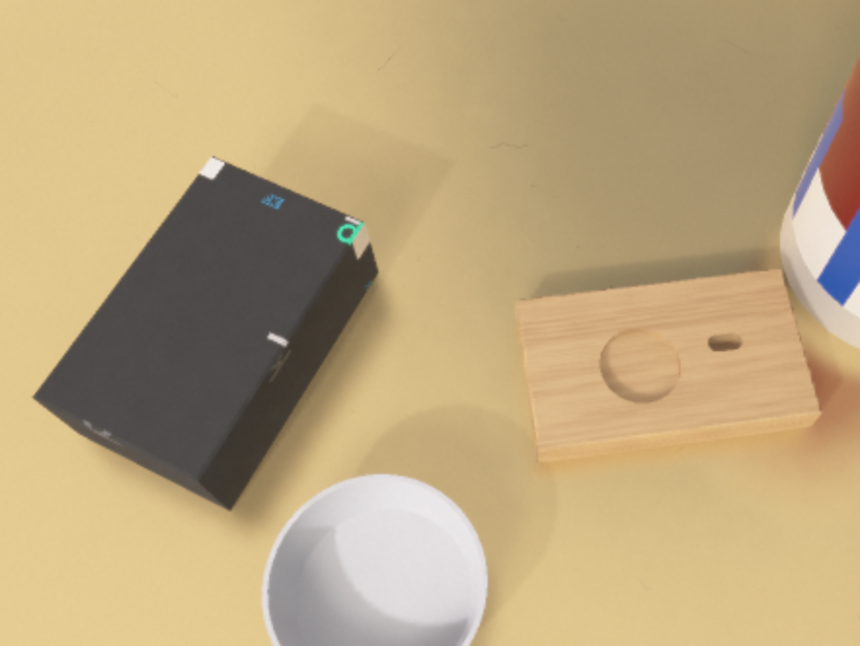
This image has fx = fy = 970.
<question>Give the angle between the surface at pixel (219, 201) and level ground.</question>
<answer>0 deg</answer>
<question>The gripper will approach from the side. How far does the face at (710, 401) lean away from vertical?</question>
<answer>90 deg</answer>
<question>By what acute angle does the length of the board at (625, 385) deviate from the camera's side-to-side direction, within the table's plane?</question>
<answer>5 deg</answer>
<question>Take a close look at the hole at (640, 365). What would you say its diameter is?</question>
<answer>22 mm</answer>
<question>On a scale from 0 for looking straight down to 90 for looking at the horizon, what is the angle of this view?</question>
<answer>26 deg</answer>
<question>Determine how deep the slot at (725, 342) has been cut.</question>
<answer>6 mm</answer>
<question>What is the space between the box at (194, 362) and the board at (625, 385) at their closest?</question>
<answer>42 mm</answer>
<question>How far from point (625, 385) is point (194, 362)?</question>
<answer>110 mm</answer>
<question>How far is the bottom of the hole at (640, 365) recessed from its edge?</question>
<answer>3 mm</answer>
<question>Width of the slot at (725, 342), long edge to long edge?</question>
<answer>5 mm</answer>
